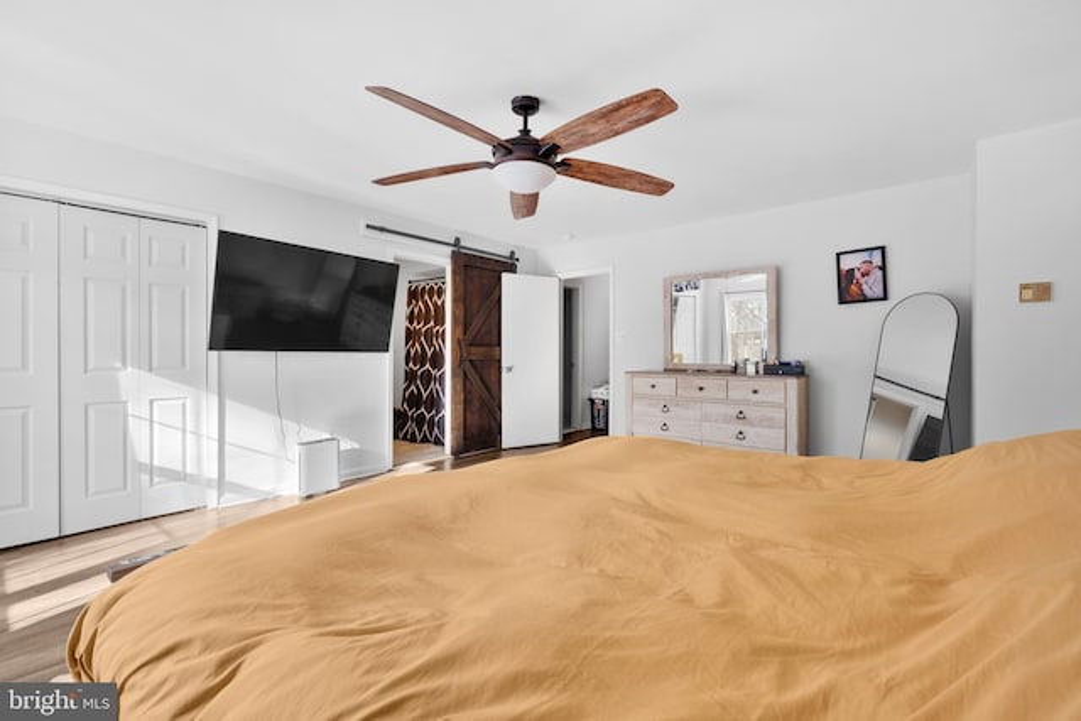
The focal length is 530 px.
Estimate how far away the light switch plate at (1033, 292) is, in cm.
288.7
